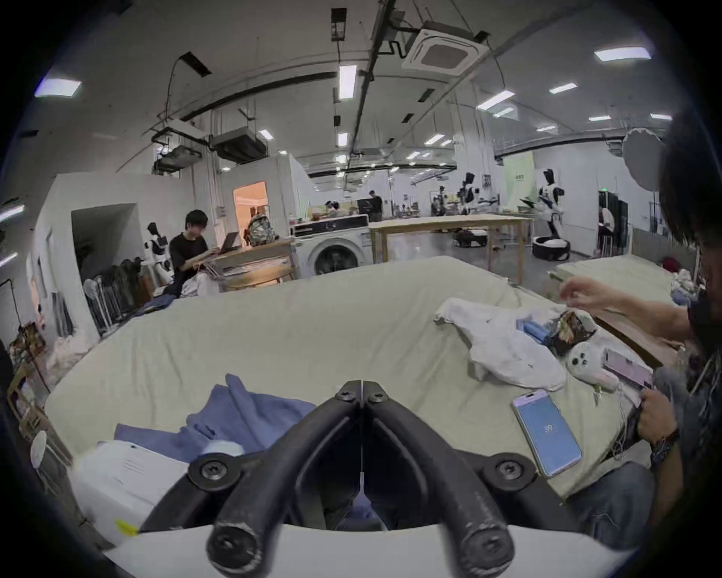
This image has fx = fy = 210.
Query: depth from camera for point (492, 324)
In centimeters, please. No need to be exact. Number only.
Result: 42
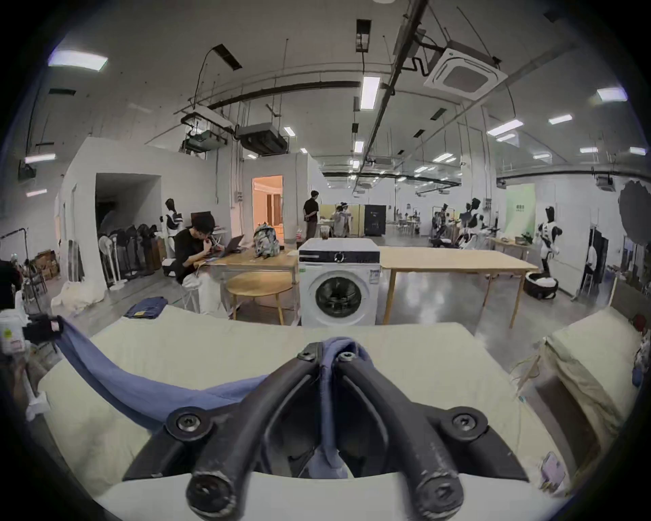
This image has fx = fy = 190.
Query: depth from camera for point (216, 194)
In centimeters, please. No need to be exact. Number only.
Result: 546
